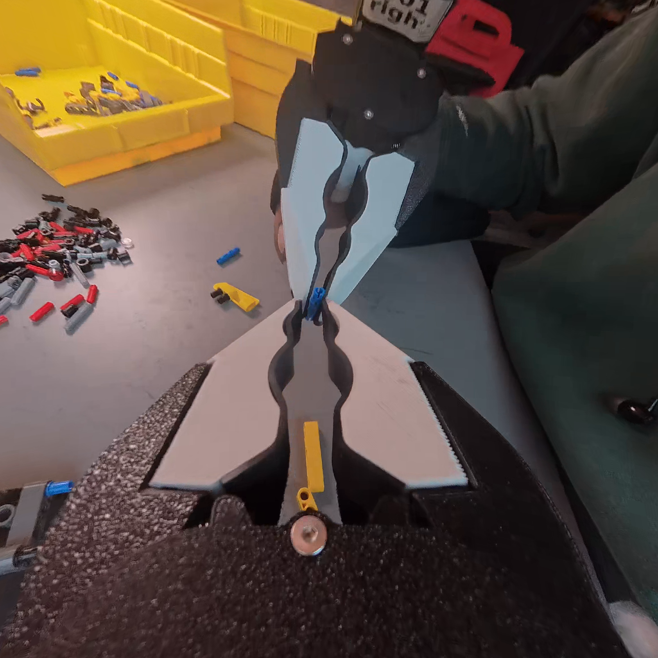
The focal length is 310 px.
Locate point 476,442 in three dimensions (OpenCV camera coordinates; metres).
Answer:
(0.034, 0.026, 0.073)

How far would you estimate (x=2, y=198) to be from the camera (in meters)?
0.266

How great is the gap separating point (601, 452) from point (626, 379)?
44mm

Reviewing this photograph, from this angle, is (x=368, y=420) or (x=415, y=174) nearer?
(x=368, y=420)

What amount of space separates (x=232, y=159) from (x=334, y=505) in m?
0.381

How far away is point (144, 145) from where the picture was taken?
30.6 centimetres

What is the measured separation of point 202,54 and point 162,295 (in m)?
0.291

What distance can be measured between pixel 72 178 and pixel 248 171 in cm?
17.0

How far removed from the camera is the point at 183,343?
21.6 centimetres

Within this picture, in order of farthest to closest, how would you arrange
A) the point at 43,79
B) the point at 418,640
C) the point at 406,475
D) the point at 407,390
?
the point at 43,79
the point at 407,390
the point at 406,475
the point at 418,640

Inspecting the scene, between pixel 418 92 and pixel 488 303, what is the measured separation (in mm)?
192

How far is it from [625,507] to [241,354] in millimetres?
204

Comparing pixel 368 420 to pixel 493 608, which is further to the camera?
pixel 368 420

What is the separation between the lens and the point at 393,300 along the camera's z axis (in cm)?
28.3

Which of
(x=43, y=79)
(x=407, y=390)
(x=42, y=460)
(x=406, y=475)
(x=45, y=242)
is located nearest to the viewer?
(x=406, y=475)

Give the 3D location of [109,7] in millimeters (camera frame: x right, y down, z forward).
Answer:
(-271, -394, 385)

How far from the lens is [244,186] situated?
34.6 cm

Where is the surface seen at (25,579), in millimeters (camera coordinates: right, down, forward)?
(-116, 96, 113)

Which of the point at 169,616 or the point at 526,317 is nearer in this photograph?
the point at 169,616

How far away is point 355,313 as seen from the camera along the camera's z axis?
0.867ft

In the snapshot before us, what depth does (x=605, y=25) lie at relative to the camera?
2439 millimetres

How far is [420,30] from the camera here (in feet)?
0.553

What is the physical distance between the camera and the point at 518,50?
0.866 metres
